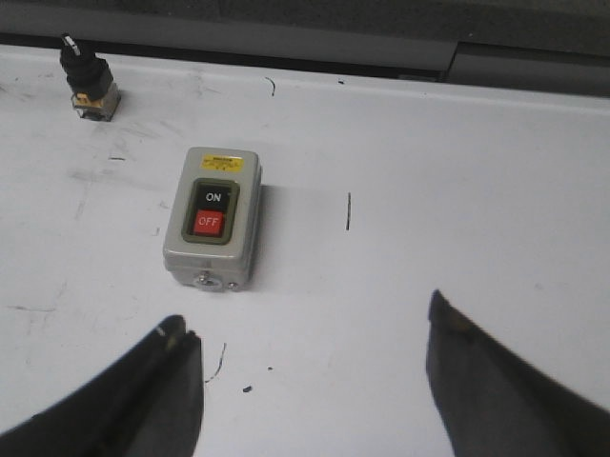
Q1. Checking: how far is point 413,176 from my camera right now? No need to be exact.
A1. 16 in

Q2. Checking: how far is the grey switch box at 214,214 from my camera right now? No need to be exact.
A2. 13 in

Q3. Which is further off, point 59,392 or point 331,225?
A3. point 331,225

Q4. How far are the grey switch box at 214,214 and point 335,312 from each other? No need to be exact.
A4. 4 in

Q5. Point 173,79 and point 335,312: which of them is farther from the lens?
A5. point 173,79

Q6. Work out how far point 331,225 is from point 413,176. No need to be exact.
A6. 4 in

